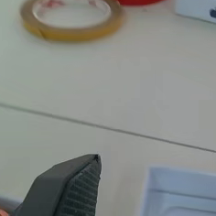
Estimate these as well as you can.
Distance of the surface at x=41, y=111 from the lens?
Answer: About 29.2 centimetres.
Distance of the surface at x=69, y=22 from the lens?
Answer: About 40.1 centimetres.
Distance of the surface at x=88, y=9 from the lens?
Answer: About 42.5 centimetres.
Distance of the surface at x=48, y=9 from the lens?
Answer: About 42.6 centimetres.
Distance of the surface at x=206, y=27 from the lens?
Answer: About 39.9 centimetres.
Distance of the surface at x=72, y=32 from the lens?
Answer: About 37.0 centimetres.
